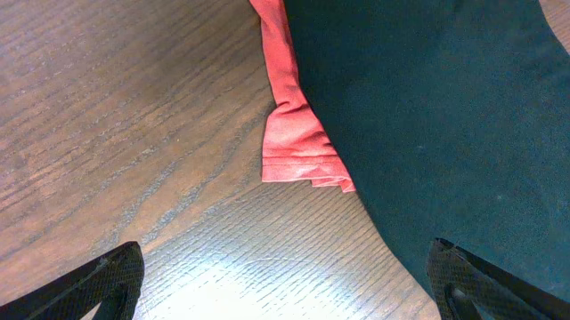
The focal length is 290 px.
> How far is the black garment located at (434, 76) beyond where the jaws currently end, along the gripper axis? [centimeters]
17.6 cm.
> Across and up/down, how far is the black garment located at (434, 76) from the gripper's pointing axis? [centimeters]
12.5 cm right, then 3.5 cm up.
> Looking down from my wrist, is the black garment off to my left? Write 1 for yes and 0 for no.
0
